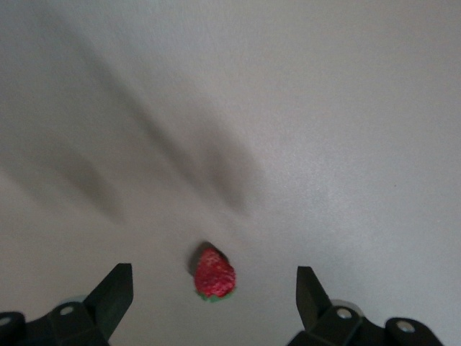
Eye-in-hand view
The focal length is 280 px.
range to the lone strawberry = 19.2 cm
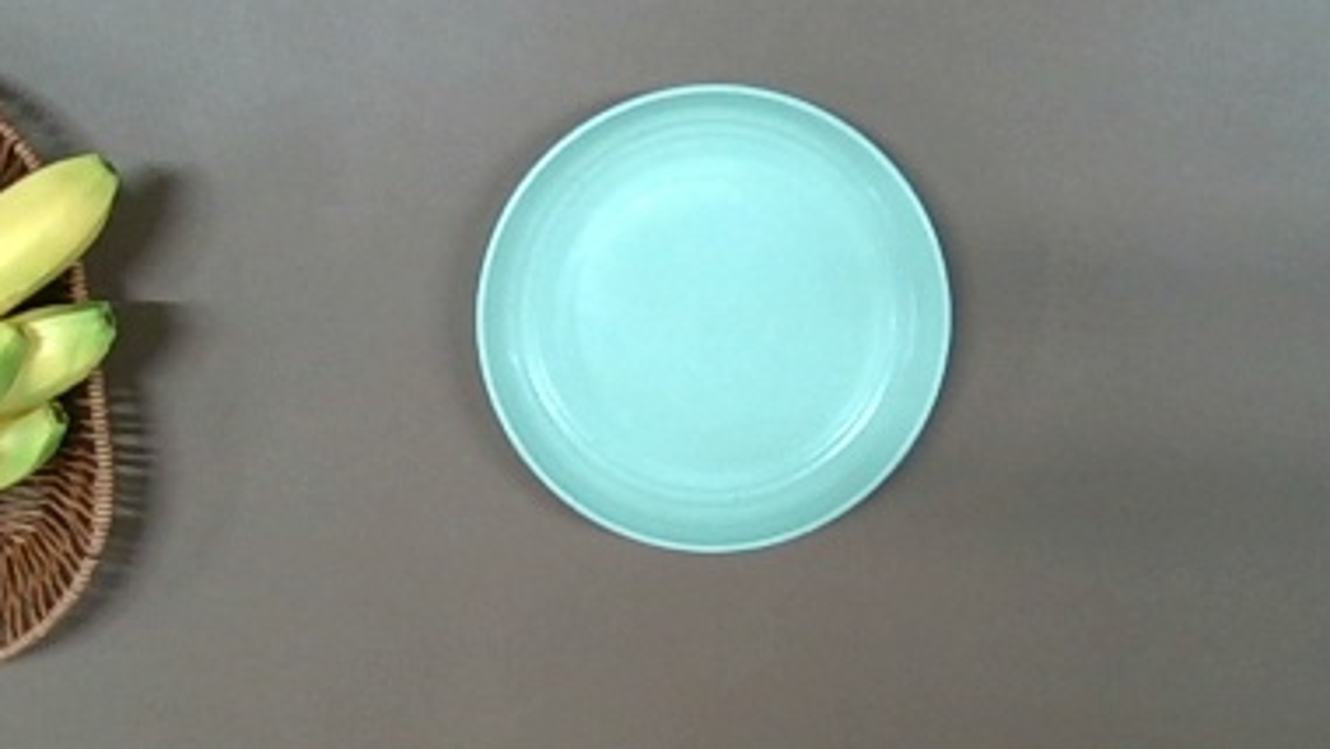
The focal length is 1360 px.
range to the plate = 59.2 cm
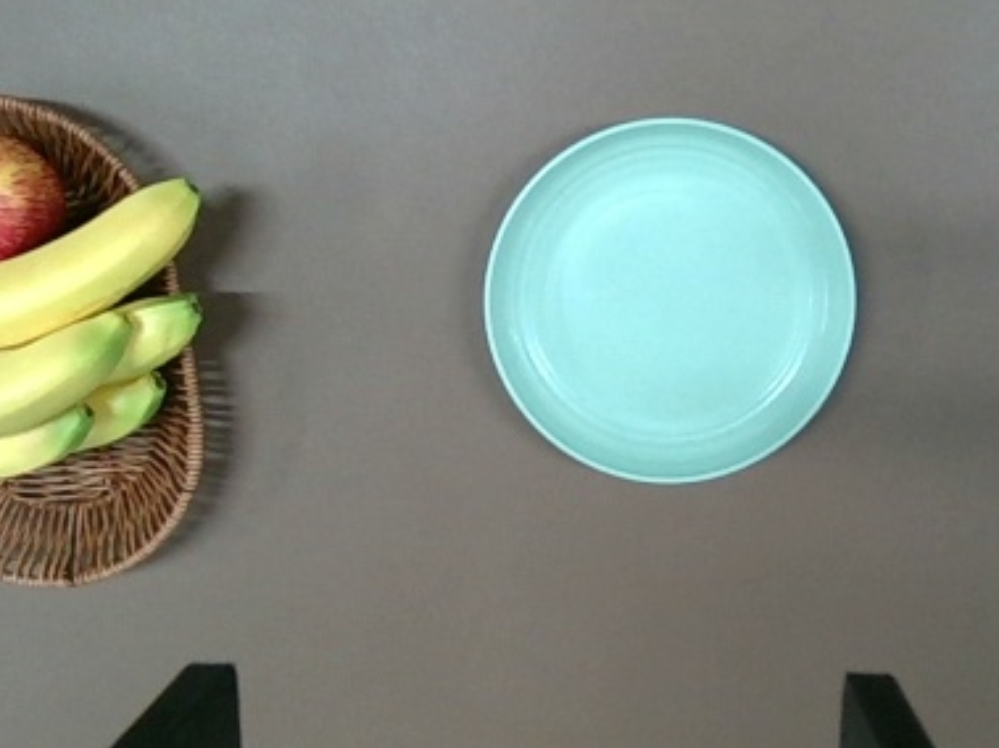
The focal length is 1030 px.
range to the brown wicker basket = 60.0 cm
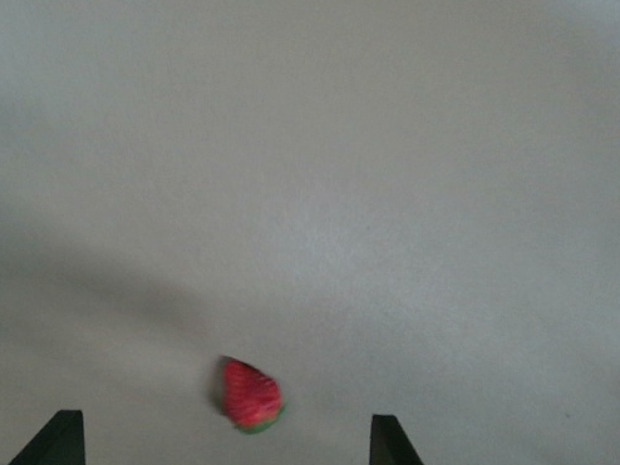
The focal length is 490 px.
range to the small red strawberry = 26.3 cm
